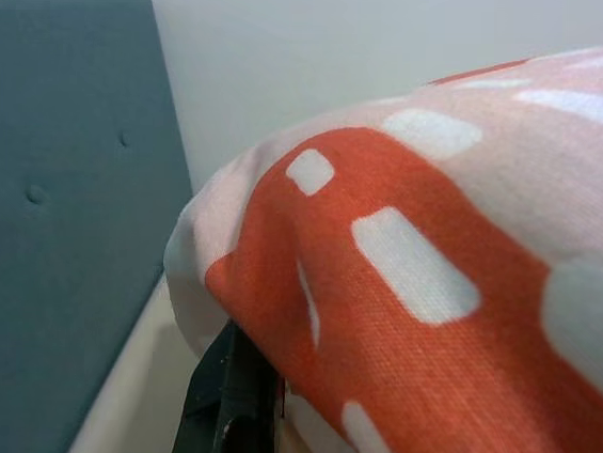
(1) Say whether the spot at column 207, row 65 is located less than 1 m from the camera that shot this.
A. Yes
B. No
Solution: A. Yes
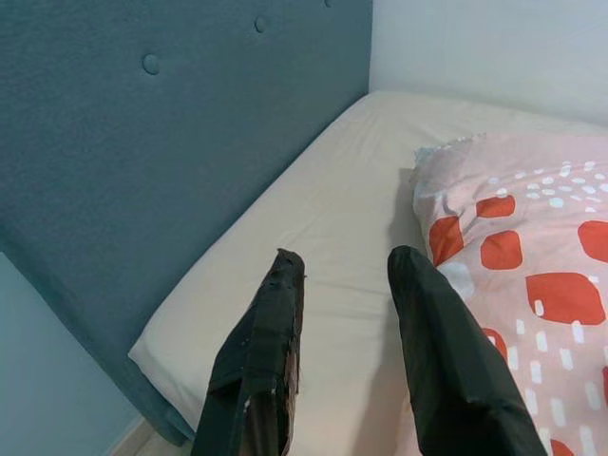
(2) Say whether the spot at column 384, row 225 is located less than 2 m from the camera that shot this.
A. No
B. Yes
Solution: B. Yes
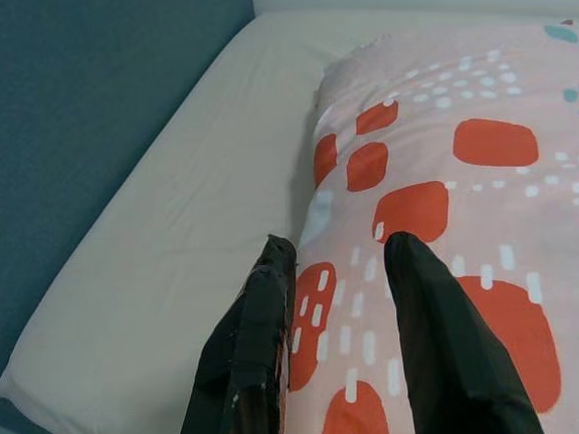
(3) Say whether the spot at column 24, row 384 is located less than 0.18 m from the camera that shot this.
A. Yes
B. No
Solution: B. No
